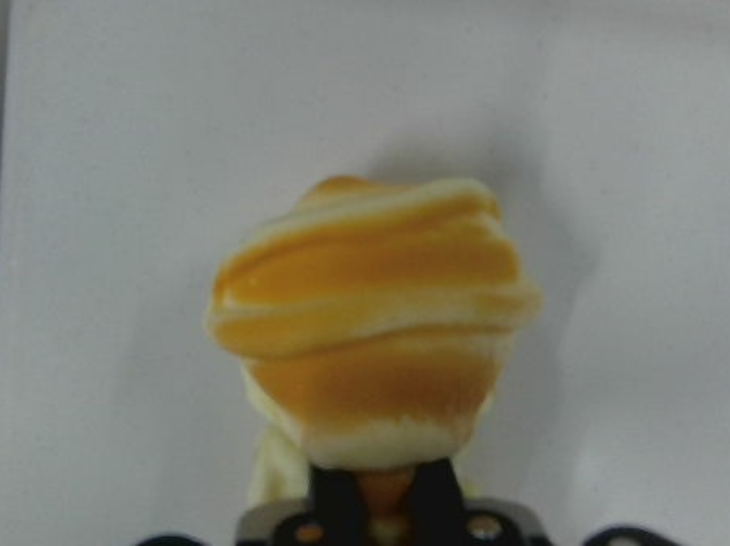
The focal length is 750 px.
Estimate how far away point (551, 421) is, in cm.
16.5
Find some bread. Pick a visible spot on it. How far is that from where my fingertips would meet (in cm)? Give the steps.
Where the fingertips would meet: pixel (374, 467), depth ~ 16.0 cm
Bread: pixel (371, 319), depth ~ 12.5 cm
Ahead = object depth - fingertip depth = 12.5 - 16.0 = -3.5 cm
Right of the fingertips ~ -0.3 cm
Down from the fingertips ~ -3.7 cm
Distance = sqrt(ahead**2 + right**2 + down**2) = sqrt((-3.5)**2 + (-0.3)**2 + (-3.7)**2) = 5.1 cm
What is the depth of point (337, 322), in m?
0.125
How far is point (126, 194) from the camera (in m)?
0.166
